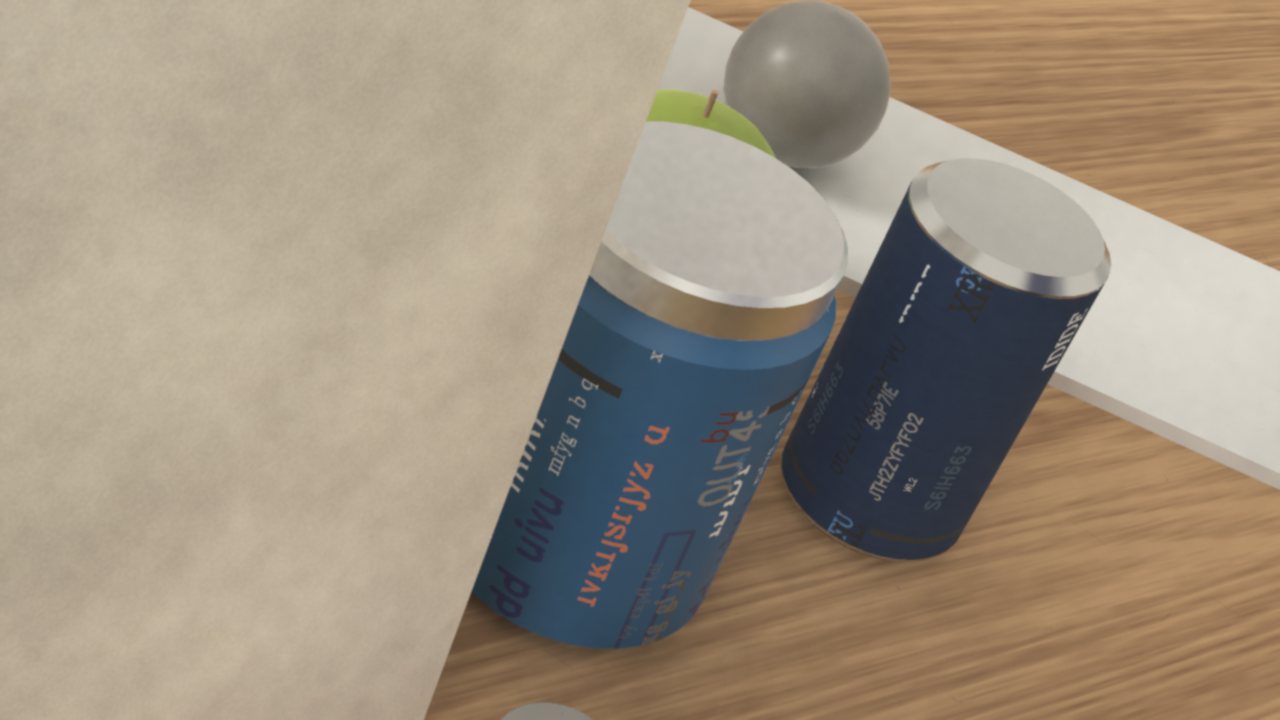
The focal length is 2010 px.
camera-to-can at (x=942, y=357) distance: 0.60 metres
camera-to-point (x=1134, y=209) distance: 0.88 metres
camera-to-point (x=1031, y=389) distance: 0.62 metres
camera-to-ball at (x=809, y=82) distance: 0.77 metres
